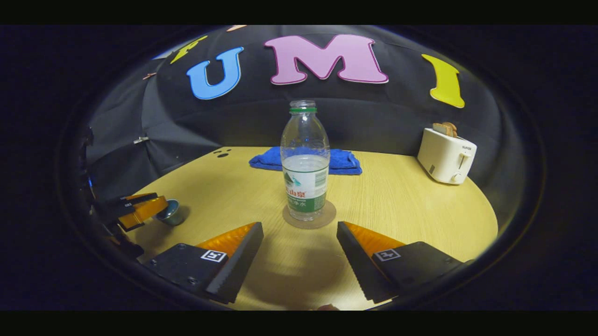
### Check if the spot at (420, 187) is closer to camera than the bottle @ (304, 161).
No

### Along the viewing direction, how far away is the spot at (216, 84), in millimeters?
454 millimeters, roughly.

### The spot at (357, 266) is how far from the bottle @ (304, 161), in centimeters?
Roughly 14.0 centimeters.

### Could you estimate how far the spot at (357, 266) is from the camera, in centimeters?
8.2 centimeters from the camera.

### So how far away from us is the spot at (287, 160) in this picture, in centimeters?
About 18.8 centimeters from the camera.

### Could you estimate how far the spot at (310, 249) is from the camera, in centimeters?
Somewhere near 18.7 centimeters.

